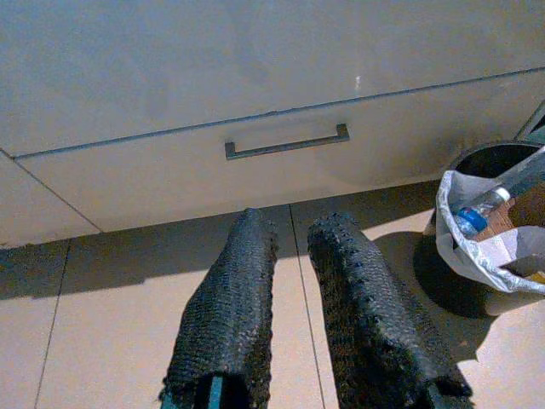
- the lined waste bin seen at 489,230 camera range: 57.8 centimeters
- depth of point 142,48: 39.6 centimeters
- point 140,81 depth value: 43.3 centimeters
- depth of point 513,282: 43.0 centimeters
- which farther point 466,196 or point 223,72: point 466,196
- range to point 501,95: 53.1 centimeters
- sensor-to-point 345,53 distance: 43.3 centimeters
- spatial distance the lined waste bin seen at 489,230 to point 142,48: 58.8 centimeters
